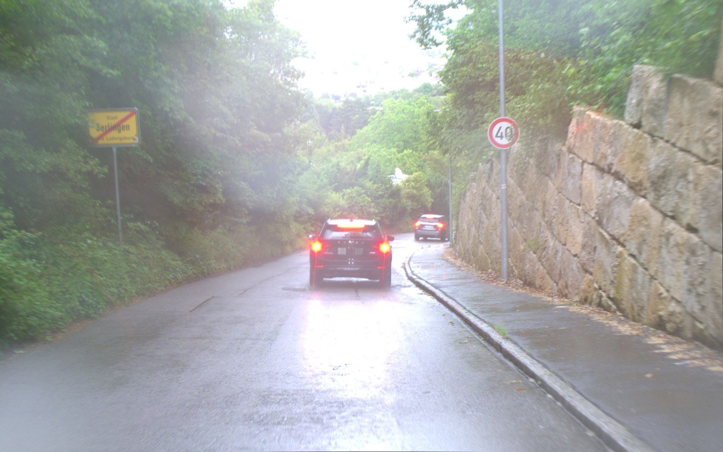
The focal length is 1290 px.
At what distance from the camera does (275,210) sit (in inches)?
1849

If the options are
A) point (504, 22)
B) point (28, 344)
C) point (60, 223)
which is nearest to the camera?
point (28, 344)

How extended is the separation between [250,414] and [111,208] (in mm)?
13687

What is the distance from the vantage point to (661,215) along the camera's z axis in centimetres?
1415

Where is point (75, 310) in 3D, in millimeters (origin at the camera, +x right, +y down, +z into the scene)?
(-3596, 1127, 16338)

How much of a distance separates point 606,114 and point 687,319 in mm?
5960

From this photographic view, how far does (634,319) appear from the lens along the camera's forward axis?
1484 centimetres

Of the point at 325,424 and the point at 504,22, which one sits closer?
the point at 325,424

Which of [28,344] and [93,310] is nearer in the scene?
[28,344]

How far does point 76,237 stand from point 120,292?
1.11m

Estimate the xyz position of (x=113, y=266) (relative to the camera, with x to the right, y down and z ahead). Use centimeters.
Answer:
(-378, 69, 1985)

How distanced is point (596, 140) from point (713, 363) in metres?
8.00

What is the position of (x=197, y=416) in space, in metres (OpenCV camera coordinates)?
(-1.18, 1.42, 9.48)

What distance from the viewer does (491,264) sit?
30859 mm

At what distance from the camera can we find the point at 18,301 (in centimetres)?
1291

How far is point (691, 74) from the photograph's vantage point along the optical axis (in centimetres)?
1340

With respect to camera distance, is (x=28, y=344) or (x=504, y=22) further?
(x=504, y=22)

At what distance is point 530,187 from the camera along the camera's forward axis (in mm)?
24792

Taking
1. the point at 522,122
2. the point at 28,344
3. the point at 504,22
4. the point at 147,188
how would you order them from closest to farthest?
the point at 28,344, the point at 522,122, the point at 147,188, the point at 504,22

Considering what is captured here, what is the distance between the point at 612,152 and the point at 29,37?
843 centimetres

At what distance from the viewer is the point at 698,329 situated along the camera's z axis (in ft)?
40.8

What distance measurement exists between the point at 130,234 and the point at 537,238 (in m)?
7.78

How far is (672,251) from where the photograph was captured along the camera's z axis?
13.7m
